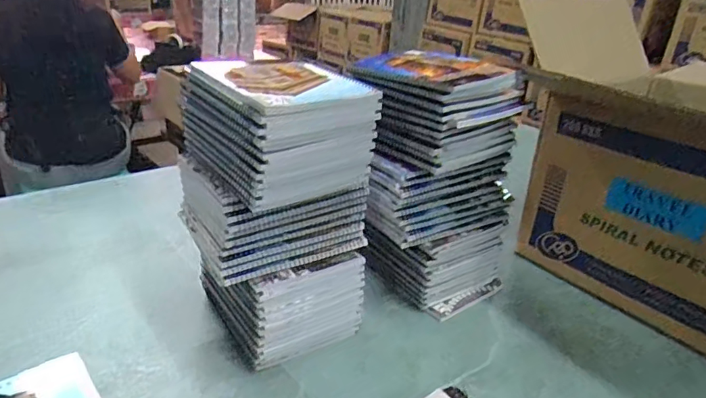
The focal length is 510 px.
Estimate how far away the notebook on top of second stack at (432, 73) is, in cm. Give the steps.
Endpoints: (363, 58), (513, 86)
True size ≈ 21.2 cm
Size in pixels = sqrt((513 - 363)^2 + (86 - 58)^2) = 153 px
Depth = focal length * true size / size in pixels = 510 * 21.2 / 153 = 70.7 cm
